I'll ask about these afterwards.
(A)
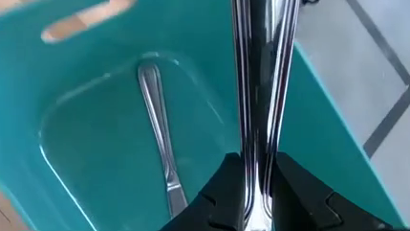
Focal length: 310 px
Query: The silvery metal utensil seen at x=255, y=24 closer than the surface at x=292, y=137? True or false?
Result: true
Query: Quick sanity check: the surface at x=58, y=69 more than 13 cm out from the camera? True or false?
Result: true
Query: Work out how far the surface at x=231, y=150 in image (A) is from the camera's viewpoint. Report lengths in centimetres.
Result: roughly 29.8 cm
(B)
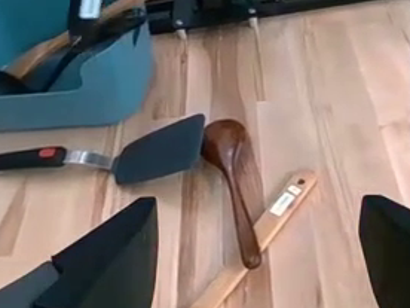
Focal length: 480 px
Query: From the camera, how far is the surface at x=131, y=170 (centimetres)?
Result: roughly 54.2 cm
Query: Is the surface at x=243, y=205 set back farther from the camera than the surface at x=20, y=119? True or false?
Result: false
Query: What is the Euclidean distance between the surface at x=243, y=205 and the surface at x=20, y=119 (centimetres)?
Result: roughly 31.5 cm
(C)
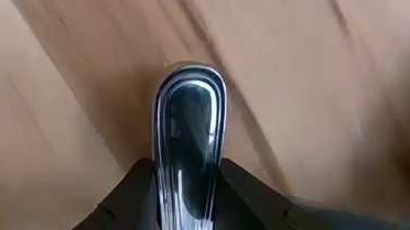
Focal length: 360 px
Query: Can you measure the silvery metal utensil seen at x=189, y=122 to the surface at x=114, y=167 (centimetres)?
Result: roughly 3.6 cm
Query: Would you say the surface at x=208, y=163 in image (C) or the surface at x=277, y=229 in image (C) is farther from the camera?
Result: the surface at x=208, y=163 in image (C)
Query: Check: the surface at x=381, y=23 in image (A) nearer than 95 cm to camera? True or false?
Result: false
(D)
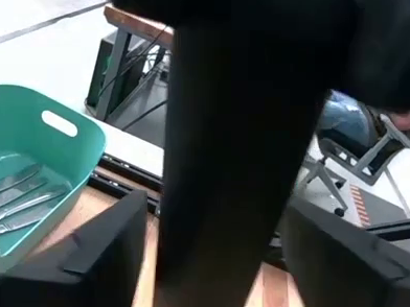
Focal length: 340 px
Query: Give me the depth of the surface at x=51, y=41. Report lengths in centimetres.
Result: roughly 300.1 cm
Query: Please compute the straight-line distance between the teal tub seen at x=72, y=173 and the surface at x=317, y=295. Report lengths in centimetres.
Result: roughly 49.2 cm
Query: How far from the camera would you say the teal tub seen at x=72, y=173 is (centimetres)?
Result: roughly 51.6 cm
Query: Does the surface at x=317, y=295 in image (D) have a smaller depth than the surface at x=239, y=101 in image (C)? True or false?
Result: true
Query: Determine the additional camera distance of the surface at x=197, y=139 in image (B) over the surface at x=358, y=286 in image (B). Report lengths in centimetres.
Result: roughly 8.6 cm
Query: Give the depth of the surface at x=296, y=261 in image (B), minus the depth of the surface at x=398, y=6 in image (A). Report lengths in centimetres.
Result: -128.9 cm
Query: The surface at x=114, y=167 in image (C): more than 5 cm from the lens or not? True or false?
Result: true
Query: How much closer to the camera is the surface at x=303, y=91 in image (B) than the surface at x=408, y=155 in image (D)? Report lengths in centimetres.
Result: 340.6 cm
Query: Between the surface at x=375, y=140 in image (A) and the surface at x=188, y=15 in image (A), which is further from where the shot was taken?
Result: the surface at x=375, y=140 in image (A)
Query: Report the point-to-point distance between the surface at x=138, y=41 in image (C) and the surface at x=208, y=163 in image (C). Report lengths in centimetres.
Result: roughly 4.2 cm
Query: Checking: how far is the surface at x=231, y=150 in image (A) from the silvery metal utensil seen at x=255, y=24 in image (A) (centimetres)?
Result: roughly 21.5 cm
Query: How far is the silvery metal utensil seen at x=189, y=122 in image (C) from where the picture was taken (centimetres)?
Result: roughly 9.9 cm
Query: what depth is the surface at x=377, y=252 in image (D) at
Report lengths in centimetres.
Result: roughly 6.9 cm
